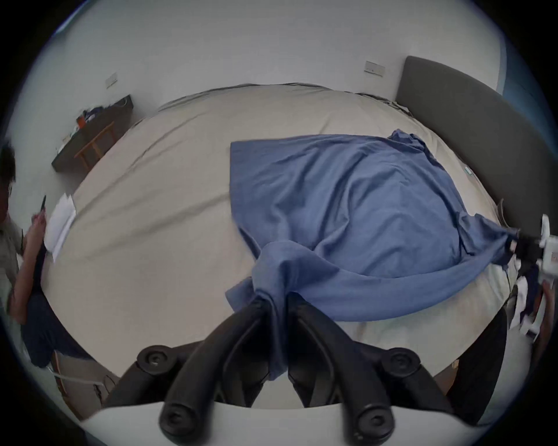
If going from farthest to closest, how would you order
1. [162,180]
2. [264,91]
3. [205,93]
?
[205,93]
[264,91]
[162,180]

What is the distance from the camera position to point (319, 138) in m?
0.39

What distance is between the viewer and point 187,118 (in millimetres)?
562

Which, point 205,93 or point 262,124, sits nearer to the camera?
point 262,124

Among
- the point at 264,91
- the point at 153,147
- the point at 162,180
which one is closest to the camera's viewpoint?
the point at 162,180

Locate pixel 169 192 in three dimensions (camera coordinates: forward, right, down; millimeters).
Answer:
(297, -231, -66)

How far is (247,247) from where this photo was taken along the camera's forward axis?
0.762 feet

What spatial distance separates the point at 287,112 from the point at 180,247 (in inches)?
22.47

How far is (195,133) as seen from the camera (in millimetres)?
453

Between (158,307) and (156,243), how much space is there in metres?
0.11

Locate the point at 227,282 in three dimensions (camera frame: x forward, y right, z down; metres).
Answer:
(0.204, -0.068, 0.079)

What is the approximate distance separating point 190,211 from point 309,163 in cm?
24.7

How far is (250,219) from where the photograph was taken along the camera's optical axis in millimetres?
252

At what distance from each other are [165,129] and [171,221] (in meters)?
0.55

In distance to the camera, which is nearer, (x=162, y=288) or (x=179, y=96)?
(x=162, y=288)

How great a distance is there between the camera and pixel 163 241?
0.24m

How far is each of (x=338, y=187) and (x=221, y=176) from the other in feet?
0.76

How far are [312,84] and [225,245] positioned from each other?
1.30 m

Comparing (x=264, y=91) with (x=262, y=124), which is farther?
(x=264, y=91)

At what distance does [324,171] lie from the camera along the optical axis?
0.31m

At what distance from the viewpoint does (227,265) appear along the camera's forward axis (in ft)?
0.71

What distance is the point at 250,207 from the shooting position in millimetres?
265

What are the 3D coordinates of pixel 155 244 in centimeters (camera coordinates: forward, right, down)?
(23.3, -21.3, 3.7)
